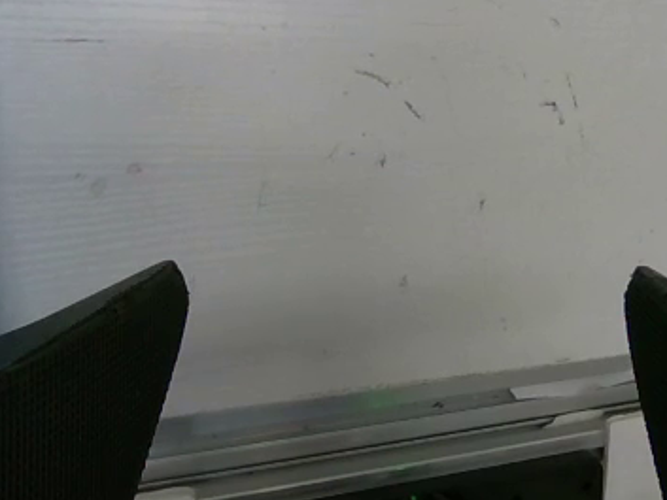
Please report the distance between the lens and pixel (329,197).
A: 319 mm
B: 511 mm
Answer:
A
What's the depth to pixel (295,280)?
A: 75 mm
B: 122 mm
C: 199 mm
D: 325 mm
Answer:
D
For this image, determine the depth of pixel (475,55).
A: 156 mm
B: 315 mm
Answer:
B
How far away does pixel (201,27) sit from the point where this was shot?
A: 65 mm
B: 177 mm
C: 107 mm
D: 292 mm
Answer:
D
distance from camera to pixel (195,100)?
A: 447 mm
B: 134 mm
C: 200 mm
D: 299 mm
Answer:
D
